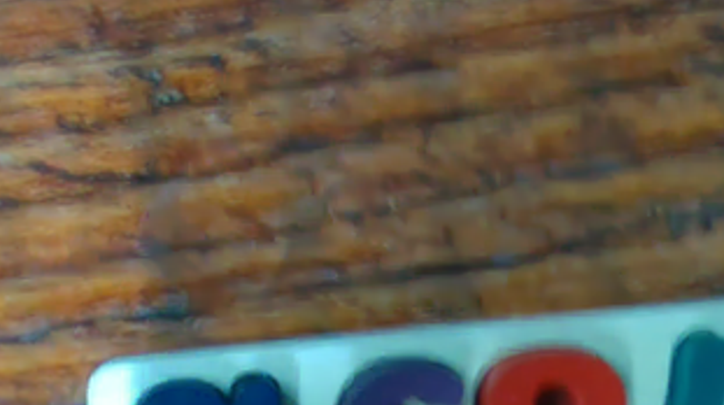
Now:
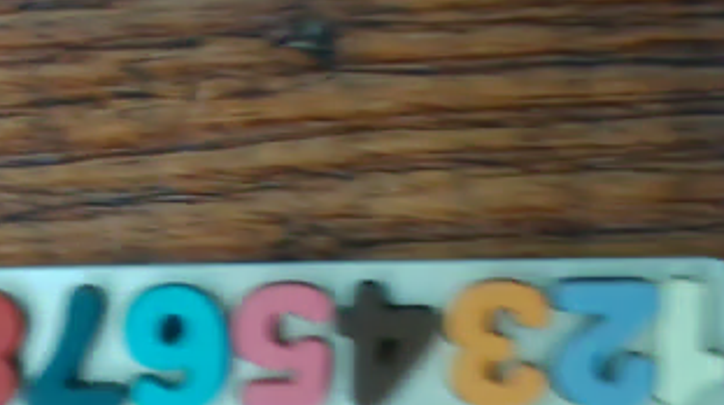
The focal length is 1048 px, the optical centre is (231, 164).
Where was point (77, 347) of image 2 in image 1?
out of view
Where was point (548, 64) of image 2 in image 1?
out of view
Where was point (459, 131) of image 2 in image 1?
out of view
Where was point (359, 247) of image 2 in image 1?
out of view
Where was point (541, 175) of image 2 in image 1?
out of view
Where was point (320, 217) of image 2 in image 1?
out of view
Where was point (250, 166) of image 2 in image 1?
out of view
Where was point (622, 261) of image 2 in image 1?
out of view
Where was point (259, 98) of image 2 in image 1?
out of view
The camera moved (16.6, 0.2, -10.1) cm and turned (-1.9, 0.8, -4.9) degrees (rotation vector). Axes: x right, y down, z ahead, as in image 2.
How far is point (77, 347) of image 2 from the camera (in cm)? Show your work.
Same point in image 1: out of view, so can't triangulate
Depth by eye ≈ 37.8 cm
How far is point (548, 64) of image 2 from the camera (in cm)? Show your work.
Same point in image 1: out of view, so can't triangulate
Depth by eye ≈ 38.9 cm
